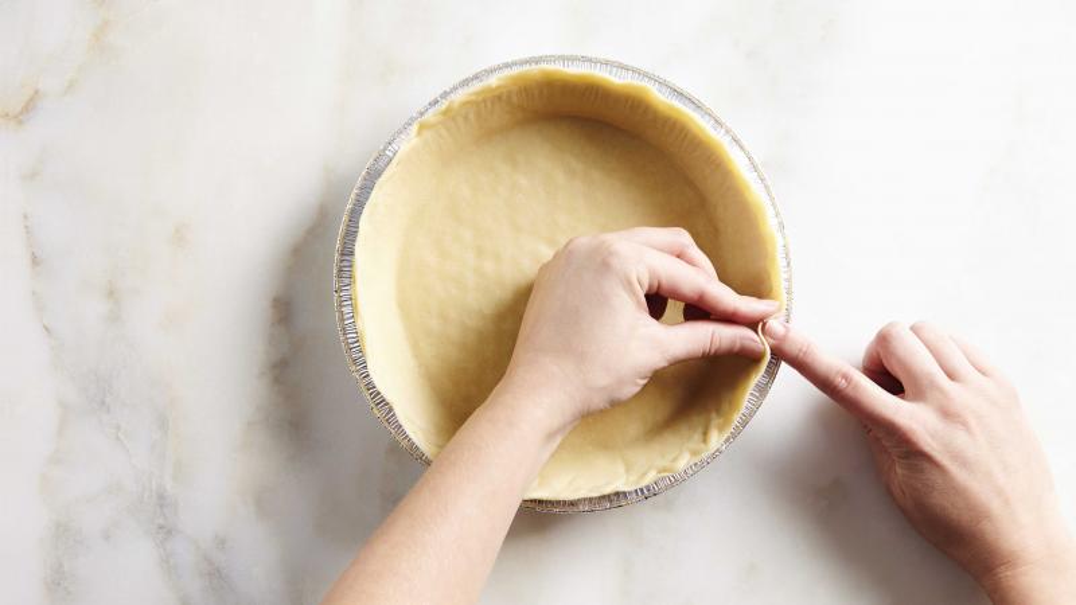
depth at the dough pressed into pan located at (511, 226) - 59 cm
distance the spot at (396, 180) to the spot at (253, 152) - 13 cm
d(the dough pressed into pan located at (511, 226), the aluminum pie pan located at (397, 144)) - 8 cm
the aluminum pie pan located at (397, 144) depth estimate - 60 cm
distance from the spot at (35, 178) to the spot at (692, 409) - 41 cm
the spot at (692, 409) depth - 58 cm
